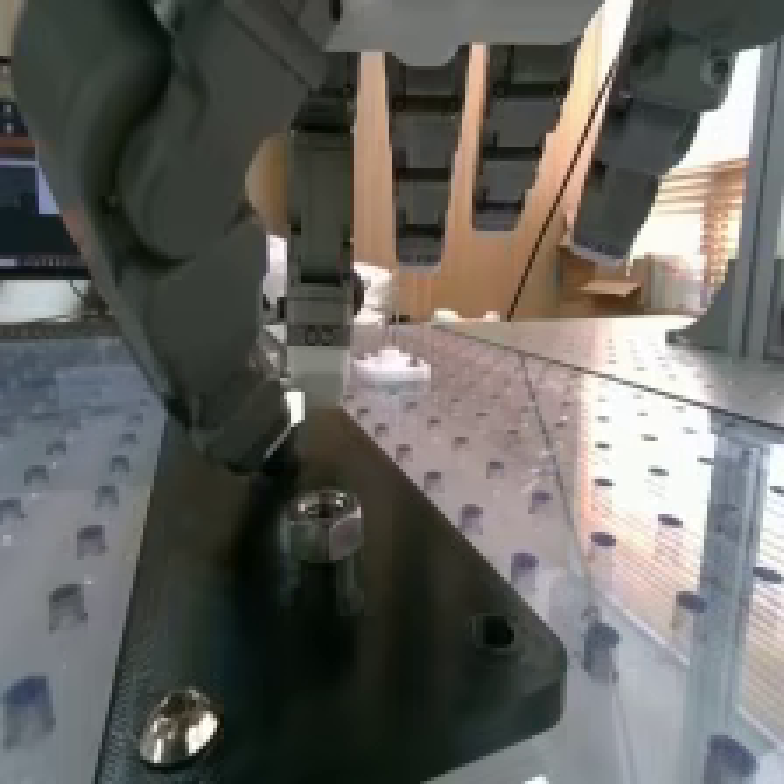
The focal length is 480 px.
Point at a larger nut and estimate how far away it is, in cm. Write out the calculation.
Pixel: (323, 526)
Opposite edges: (288, 526), (362, 526)
Apparent size = 362 − 288 = 74 px
Physical size ≈ 1.3 cm
Depth = focal length × physical size / apparent size = 480 × 1.3 / 74 = 8.4 cm
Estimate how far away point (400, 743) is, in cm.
6.4
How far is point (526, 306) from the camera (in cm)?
326.4
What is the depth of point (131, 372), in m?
0.302
